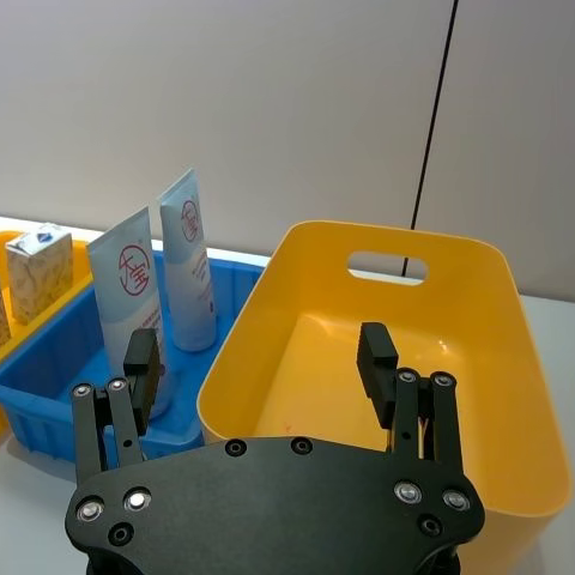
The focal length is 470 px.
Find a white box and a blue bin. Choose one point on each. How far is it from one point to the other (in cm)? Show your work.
White box: at (40, 256), depth ≈ 47.3 cm
Blue bin: at (64, 356), depth ≈ 43.2 cm
Offset in the image plane ≈ 10.2 cm
Depth offset = 47.3 - 43.2 = 4.1 cm
Distance = √(offset in the image plane² + depth offset²) = √(10.2² + 4.1²) = 11.0 cm
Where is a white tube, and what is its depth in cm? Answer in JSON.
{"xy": [120, 254], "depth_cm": 33.6}
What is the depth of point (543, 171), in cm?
52.6
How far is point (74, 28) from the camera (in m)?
0.596
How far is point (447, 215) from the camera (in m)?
0.582
